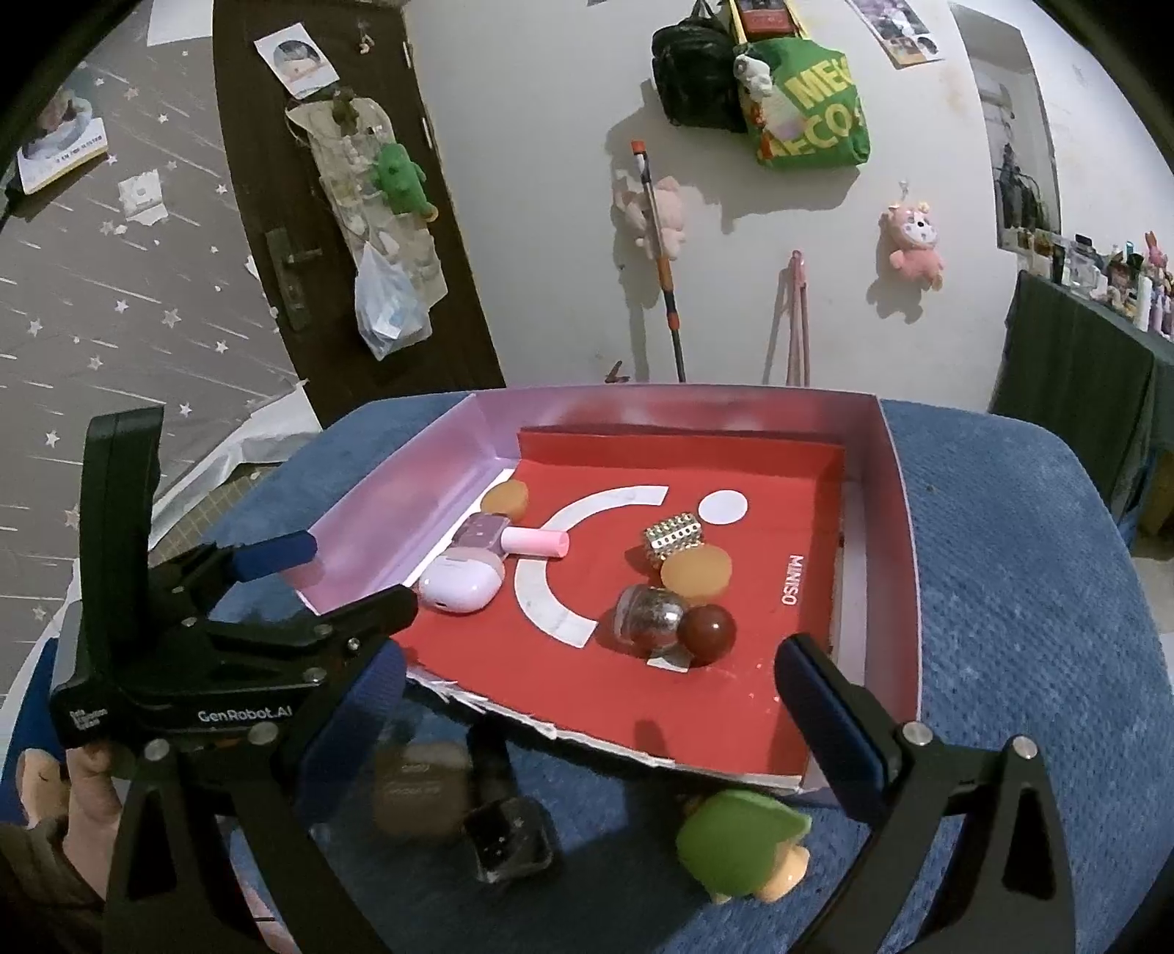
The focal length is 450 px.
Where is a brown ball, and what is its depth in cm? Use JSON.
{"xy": [706, 630], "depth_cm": 18.9}
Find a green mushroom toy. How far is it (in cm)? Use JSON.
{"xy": [739, 846], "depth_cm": 10.6}
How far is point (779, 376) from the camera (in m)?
1.308
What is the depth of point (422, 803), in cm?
15.3
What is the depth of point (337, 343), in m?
0.925
